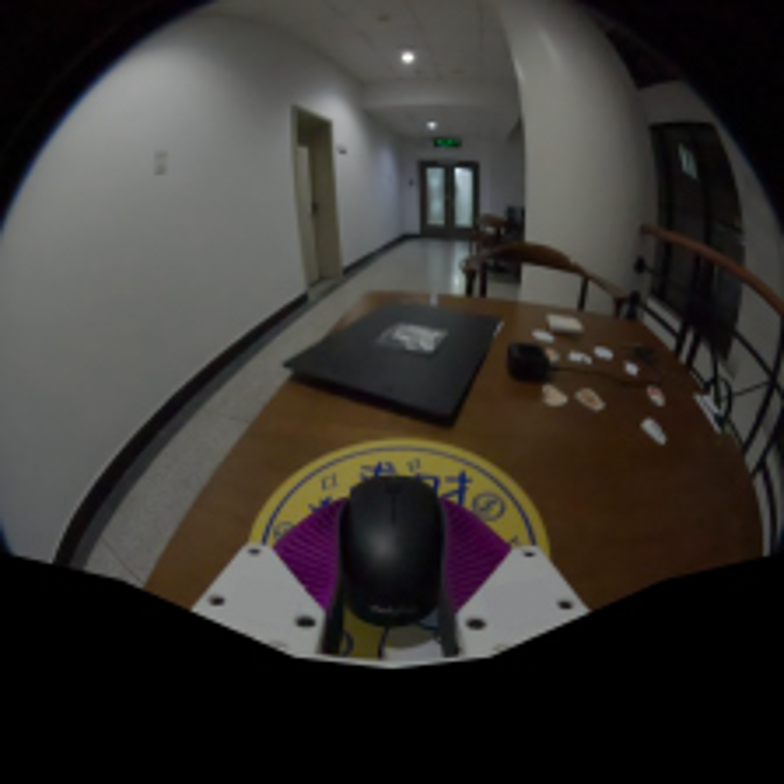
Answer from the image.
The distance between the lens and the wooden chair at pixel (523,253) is 44.3 inches.
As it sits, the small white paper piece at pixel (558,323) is 0.6 inches tall.
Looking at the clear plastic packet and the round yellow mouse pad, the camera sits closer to the round yellow mouse pad.
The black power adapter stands 1.2 inches high.
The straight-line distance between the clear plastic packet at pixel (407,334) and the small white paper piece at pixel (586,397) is 10.5 inches.
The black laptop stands 0.6 inches high.
